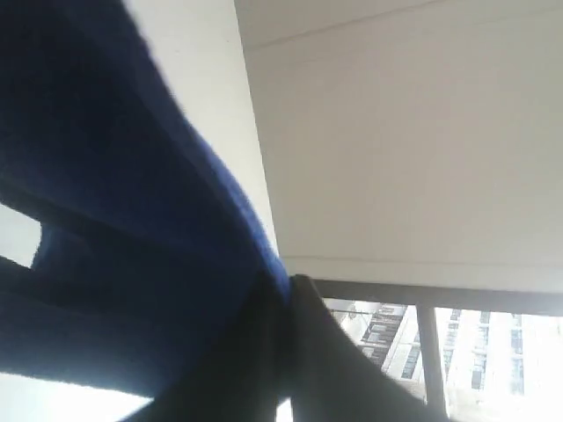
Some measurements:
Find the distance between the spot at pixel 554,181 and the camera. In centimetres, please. It's 87.2 cm away.
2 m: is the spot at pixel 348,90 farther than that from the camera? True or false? False.
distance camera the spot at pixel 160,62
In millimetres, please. It's roughly 535 mm from the lens.
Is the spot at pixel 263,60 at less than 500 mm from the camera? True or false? False.
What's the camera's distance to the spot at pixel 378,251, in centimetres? It's roughly 112.0 cm from the lens.
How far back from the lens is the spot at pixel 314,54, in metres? The depth is 0.986 m.
